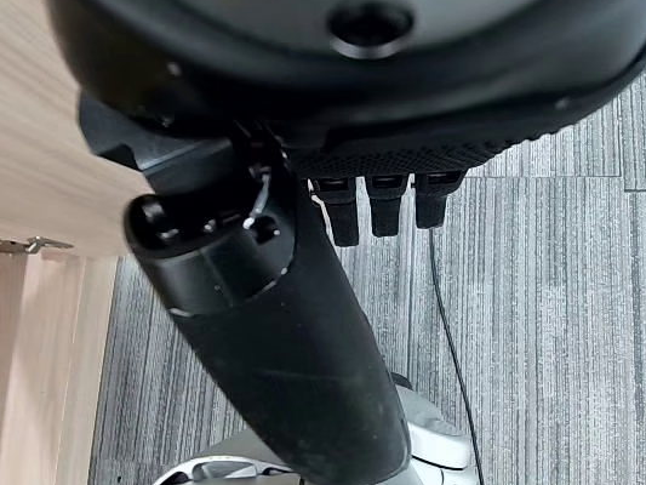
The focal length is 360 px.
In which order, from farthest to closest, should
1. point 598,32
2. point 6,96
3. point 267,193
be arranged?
point 6,96
point 267,193
point 598,32

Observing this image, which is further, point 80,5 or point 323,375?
point 323,375

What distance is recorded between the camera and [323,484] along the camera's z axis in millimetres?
113

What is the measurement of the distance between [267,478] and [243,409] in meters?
0.091

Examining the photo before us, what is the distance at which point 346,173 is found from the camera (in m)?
0.076

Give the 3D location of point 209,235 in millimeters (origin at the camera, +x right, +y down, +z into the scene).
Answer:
(-19, -1, 62)

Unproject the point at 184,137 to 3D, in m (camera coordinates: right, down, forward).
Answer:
(-0.022, -0.016, 0.061)

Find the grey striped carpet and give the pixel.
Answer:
(567, 330)

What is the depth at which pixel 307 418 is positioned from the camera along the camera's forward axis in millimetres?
89

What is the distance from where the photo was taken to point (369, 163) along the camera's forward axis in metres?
0.071

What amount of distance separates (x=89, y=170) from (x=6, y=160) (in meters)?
0.042

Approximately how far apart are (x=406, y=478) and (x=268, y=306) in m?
0.122

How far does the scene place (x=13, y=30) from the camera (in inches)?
5.39

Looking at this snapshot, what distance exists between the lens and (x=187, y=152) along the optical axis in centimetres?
6.2

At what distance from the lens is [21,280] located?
0.345 metres

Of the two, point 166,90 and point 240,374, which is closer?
point 166,90

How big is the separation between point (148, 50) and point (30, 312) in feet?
1.307

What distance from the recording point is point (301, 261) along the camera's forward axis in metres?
0.070
